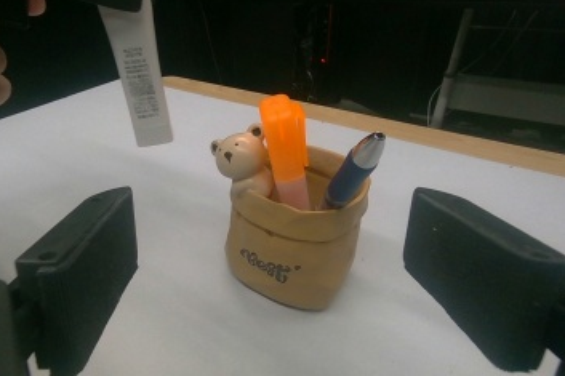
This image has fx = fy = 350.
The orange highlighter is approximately 0.7 inches in width.
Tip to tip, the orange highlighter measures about 2.2 inches.
